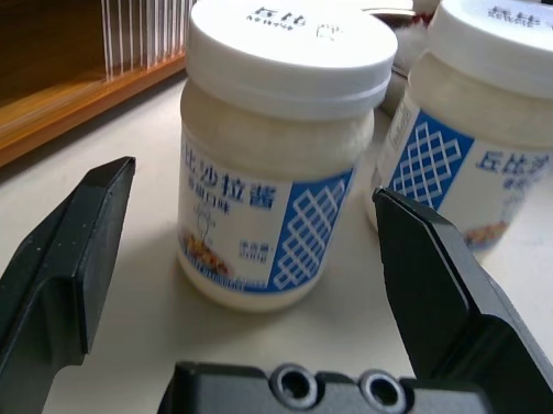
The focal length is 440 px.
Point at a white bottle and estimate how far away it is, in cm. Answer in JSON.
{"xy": [288, 68], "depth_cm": 10.6}
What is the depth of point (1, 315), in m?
0.062
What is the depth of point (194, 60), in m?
0.122
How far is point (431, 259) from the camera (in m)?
0.083
